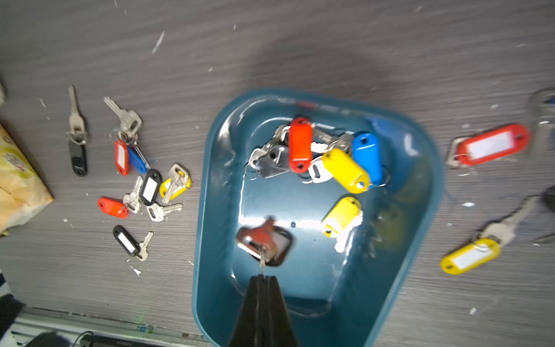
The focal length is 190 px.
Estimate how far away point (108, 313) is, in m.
0.351
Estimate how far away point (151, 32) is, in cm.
20.1
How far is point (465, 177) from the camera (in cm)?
17.4
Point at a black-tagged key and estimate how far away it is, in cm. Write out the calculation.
Location: (153, 177)
Edges: (145, 205), (156, 170)
Apparent size = √((156 - 145)² + (205 - 170)²) = 37 px
True size ≈ 4.9 cm
Depth = focal length × true size / apparent size = 190 × 4.9 / 37 = 25.2 cm
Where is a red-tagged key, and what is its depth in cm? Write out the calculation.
Location: (301, 127)
Edges: (289, 144), (310, 144)
Apparent size = 310 - 289 = 21 px
True size ≈ 1.9 cm
Depth = focal length × true size / apparent size = 190 × 1.9 / 21 = 17.2 cm
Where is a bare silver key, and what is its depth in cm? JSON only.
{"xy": [157, 211], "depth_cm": 26.3}
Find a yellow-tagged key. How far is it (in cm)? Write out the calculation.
Location: (340, 164)
Edges: (326, 152), (366, 189)
Apparent size = √((366 - 326)² + (189 - 152)²) = 54 px
True size ≈ 4.9 cm
Depth = focal length × true size / apparent size = 190 × 4.9 / 54 = 17.2 cm
